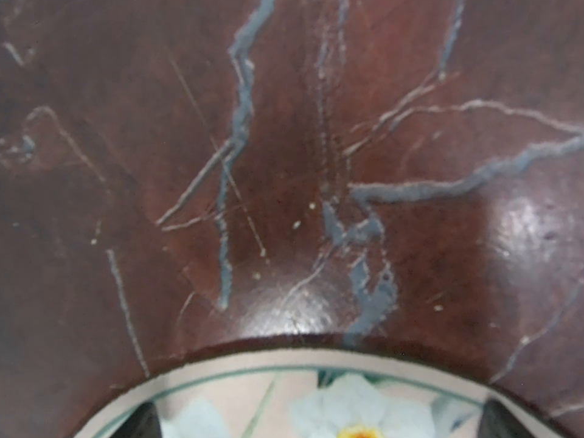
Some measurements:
Camera distance of point <542, 81> (centimeters)? Tell me briefly.
Around 7.1 cm.
Camera distance of point <103, 57> (centimeters)? Tell me briefly.
Around 8.1 cm.
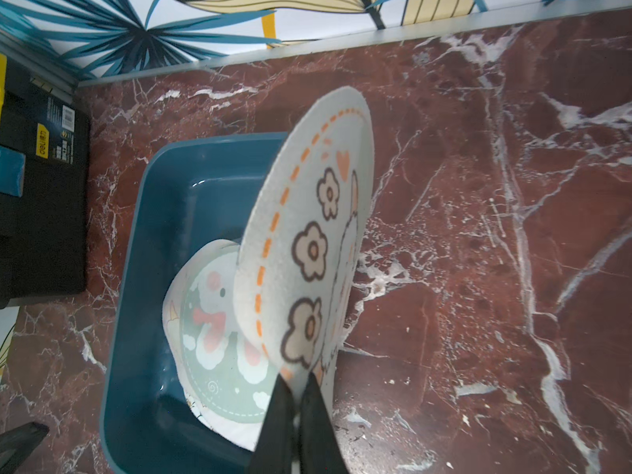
Camera distance of point <179, 397> (centimeters)? Tell me briefly.
Around 33.8 cm.
Camera distance of point <571, 268> (centimeters)? Tell me briefly.
Around 25.0 cm.
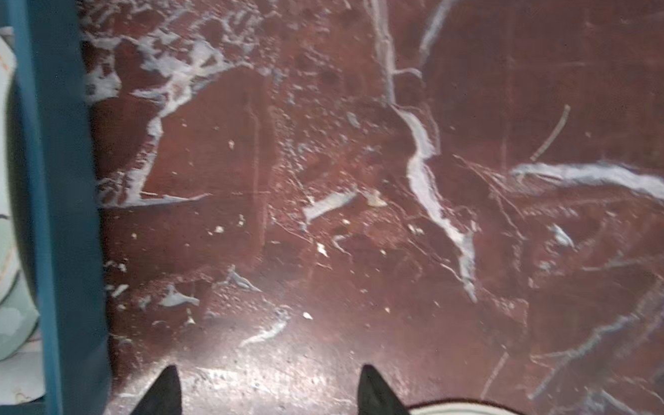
Camera distance of point <232, 16> (centimeters)? Tell me briefly.
Around 19.5 cm.
Camera distance of point <300, 302> (centimeters)? Tell me briefly.
Around 21.5 cm.
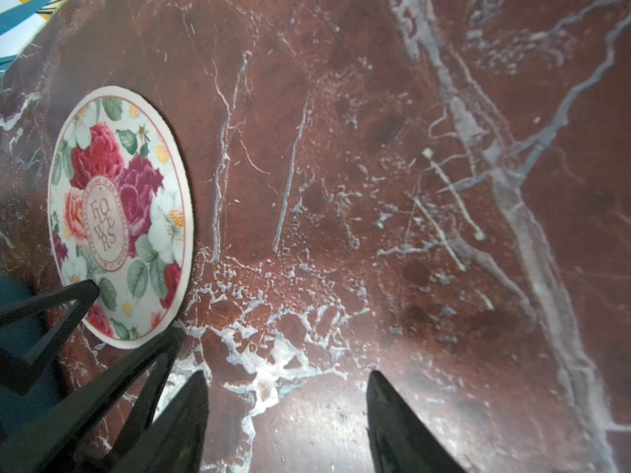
Camera distance of point <160, 71> (centimeters)? Tell me briefly.
Around 15.2 cm.
Camera distance of point <115, 98> (centimeters)? Tell me briefly.
Around 16.7 cm.
